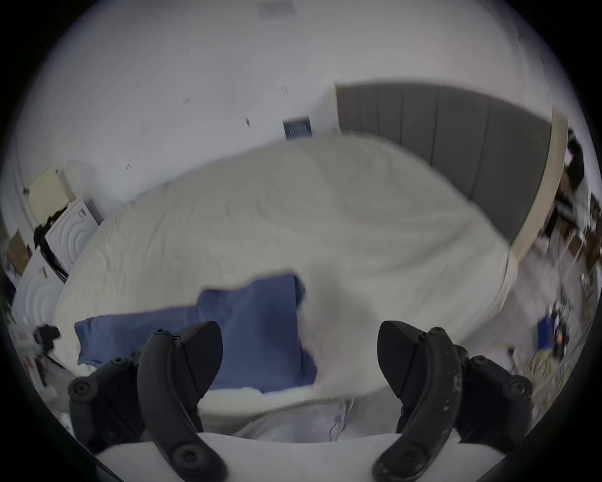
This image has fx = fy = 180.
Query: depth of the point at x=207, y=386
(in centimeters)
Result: 6.5
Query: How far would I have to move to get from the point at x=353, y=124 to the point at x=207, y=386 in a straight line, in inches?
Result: 42.0
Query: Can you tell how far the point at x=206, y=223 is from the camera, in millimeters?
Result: 454
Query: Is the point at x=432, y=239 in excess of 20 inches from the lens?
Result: no
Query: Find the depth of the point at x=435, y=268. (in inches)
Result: 10.1
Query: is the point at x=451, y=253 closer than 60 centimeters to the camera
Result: yes
